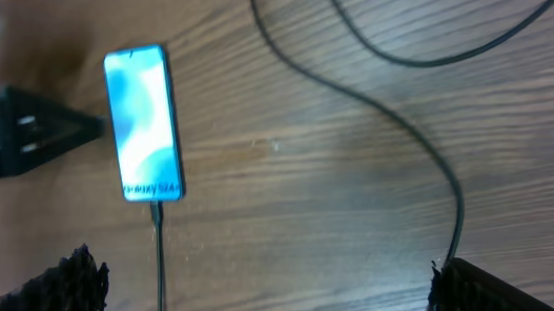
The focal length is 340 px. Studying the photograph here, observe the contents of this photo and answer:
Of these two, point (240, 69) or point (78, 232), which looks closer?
point (240, 69)

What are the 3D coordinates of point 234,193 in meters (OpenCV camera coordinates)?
(-0.042, 0.038, 0.341)

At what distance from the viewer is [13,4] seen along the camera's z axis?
384 millimetres

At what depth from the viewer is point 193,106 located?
33.9cm

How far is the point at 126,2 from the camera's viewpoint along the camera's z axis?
0.343 m

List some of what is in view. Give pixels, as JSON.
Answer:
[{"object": "cable", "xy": [396, 120]}]

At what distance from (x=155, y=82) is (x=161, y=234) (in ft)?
0.537

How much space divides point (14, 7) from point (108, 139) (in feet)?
0.627

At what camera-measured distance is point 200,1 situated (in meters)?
0.321

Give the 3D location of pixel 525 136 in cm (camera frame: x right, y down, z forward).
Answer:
(19.4, -1.5, 26.3)

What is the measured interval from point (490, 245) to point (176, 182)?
0.960 feet

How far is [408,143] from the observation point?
0.946 feet

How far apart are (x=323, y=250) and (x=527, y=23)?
248 millimetres

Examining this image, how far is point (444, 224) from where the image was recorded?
0.290m

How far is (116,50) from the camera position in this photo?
1.164 feet

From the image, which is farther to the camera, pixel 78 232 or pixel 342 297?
pixel 78 232

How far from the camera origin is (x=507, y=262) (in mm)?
281

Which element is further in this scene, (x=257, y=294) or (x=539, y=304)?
(x=257, y=294)
